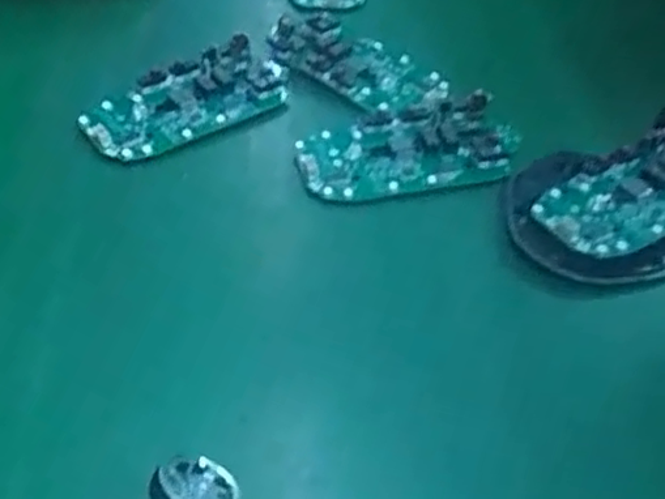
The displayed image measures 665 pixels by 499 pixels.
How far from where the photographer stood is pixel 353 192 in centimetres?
32.9

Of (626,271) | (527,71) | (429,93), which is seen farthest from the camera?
(527,71)

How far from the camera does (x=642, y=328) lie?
322 mm

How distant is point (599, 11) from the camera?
2.075ft

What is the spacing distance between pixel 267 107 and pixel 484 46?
1.248ft

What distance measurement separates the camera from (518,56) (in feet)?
2.323

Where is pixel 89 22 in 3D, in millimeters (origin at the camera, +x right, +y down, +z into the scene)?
(-126, -117, 417)

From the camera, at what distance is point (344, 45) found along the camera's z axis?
38.8cm

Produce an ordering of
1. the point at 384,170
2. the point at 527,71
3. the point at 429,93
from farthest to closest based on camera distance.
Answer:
the point at 527,71, the point at 429,93, the point at 384,170

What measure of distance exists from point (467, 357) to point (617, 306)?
7.1 centimetres

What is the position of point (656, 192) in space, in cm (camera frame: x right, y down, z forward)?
(13.3, -2.3, 32.7)

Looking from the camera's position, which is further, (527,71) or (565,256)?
(527,71)

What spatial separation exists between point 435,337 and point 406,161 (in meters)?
0.080

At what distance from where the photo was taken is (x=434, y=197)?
1.097 ft

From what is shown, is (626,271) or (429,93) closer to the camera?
(626,271)

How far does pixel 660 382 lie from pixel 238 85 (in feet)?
0.738

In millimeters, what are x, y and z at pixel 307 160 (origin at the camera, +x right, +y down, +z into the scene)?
(-10, -37, 335)

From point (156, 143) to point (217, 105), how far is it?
34 mm

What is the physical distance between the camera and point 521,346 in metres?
0.339

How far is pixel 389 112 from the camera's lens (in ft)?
1.158

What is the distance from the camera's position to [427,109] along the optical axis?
357 millimetres

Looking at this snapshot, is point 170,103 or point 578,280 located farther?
point 170,103

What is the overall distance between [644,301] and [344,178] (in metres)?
0.129
